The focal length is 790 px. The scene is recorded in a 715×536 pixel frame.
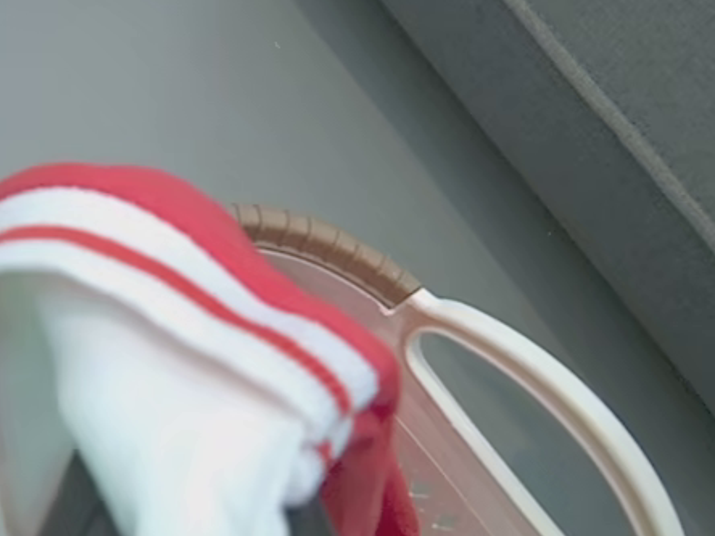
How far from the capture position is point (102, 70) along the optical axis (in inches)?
16.40

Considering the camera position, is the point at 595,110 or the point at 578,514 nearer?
the point at 595,110

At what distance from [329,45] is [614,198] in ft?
0.654

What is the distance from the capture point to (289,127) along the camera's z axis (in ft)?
1.527

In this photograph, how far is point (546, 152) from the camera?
43.9cm

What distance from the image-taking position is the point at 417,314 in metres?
0.232

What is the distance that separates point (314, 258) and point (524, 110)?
24.3cm

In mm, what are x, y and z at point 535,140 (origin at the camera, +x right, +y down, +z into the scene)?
(89, -66, 443)

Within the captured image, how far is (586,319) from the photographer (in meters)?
0.512

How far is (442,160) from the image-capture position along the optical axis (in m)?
0.513

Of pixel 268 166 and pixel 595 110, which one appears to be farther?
pixel 268 166

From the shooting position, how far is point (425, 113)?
0.527 m

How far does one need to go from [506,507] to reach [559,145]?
0.230 m

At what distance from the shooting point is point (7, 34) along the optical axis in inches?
15.60

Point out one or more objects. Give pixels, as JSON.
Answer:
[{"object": "red garment", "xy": [163, 259]}]

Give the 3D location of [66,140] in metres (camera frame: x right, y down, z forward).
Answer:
(-0.146, -0.067, 0.386)

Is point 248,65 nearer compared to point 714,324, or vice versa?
point 714,324

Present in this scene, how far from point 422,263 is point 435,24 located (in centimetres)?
13.0
